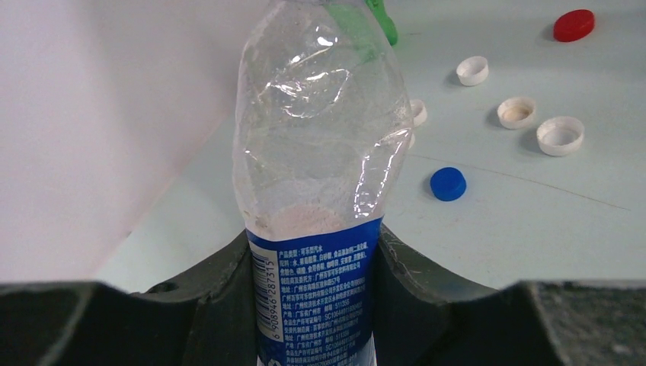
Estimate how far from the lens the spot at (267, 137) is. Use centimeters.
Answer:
8.9 cm
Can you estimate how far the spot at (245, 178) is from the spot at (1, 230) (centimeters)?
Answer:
63.1 cm
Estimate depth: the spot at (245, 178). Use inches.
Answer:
3.5 in
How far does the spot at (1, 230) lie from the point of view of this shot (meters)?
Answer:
0.498 m
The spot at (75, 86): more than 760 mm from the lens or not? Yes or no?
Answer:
No
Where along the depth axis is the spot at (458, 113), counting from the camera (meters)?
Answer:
0.342 m
